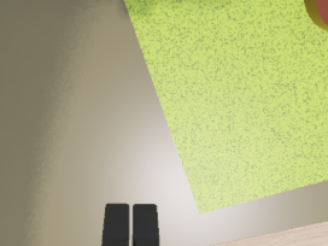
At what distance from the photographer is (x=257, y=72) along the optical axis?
0.816ft

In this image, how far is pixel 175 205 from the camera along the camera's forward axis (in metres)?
0.280

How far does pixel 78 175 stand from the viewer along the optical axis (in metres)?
0.273

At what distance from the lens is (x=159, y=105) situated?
0.256 m

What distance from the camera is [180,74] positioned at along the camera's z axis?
24.9 cm

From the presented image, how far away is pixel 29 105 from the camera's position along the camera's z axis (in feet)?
0.842

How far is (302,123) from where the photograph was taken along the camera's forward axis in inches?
10.20
